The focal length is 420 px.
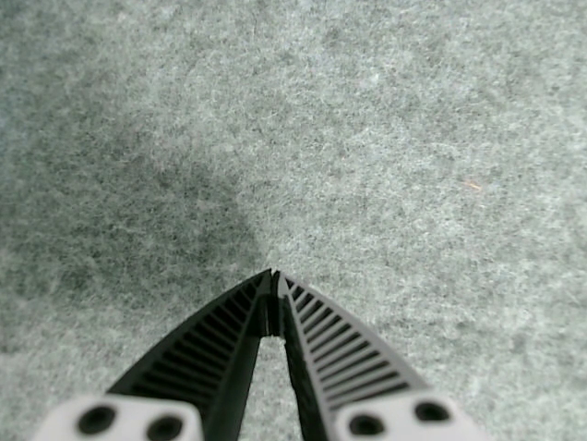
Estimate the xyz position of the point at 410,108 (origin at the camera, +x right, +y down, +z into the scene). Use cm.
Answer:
(3.9, -3.7, 13.9)

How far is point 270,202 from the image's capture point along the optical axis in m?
0.137

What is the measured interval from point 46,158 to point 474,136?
141mm

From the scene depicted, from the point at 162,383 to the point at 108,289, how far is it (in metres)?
0.063

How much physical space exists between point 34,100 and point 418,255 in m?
0.135

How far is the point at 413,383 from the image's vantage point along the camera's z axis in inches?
3.15

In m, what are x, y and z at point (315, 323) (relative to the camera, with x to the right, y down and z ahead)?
(0.005, 0.024, 0.100)

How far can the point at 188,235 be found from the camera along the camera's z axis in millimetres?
136

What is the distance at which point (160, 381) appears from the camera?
0.273ft

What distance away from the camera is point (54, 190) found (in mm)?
135

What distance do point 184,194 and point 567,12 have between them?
5.68 inches

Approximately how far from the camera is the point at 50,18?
136 mm

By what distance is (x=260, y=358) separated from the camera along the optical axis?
0.136m

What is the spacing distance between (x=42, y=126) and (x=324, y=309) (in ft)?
0.353

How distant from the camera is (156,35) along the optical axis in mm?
137

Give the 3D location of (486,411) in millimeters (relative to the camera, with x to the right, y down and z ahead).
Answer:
(64, 63, 138)

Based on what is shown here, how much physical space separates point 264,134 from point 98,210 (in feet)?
0.194

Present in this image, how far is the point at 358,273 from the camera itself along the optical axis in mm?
138
